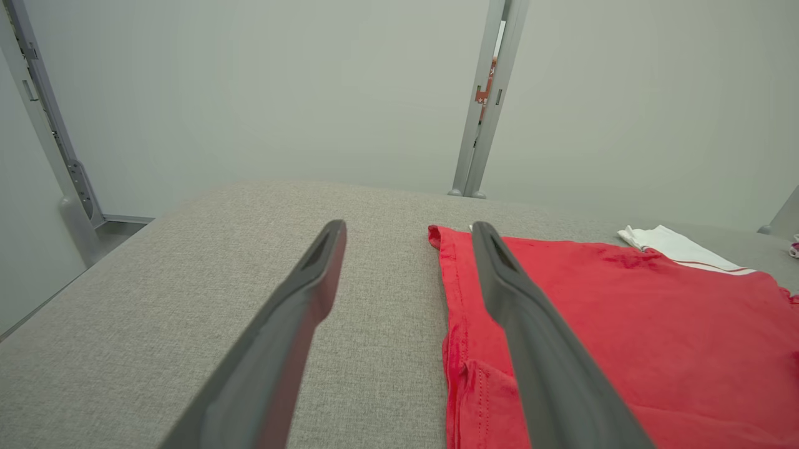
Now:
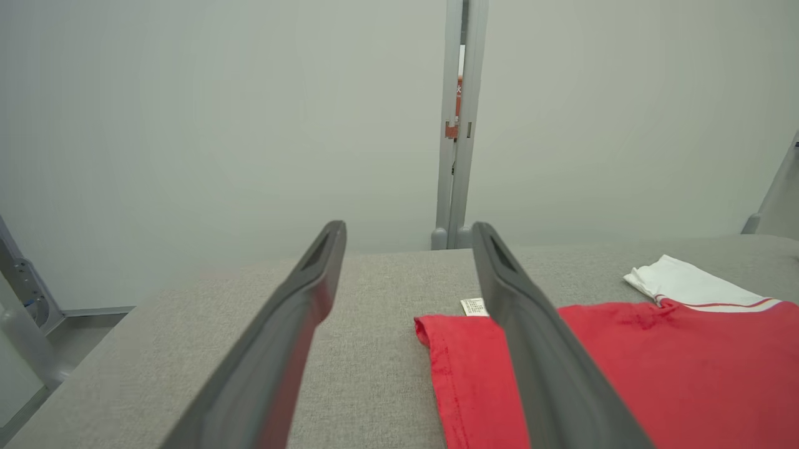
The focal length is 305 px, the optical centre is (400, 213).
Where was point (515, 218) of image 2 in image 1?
[529, 192]
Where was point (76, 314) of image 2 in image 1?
[114, 219]
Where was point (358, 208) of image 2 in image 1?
[383, 159]
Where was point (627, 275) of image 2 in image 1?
[620, 231]
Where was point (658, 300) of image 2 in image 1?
[643, 249]
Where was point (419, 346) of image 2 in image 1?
[430, 247]
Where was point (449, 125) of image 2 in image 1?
[480, 89]
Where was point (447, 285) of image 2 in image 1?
[459, 215]
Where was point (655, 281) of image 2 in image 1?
[645, 239]
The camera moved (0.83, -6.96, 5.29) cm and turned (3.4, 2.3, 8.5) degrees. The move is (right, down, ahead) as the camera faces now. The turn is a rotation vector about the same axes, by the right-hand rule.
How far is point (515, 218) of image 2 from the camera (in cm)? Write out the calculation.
Same point in image 1: (529, 192)
Lens distortion: small
With the camera's turn undone = (529, 192) rotated by (-3.4, -2.3, -8.5) degrees = (511, 193)
Disparity in y = 193 − 218 = -25 px
Pixels from centre = 193 − 213 = -20 px
Depth = (focal length × move down − pixels from centre × move ahead) ÷ disparity = (305 × (-6.96) − (-20) × 5.29) ÷ (-25) = (-2122.8 − (-105.8)) ÷ (-25) = -2017 ÷ (-25) = 80.7 cm
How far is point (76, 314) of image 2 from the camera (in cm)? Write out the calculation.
Same point in image 1: (114, 219)
Lens distortion: too large to triangulate
Depth ≈ 73.3 cm
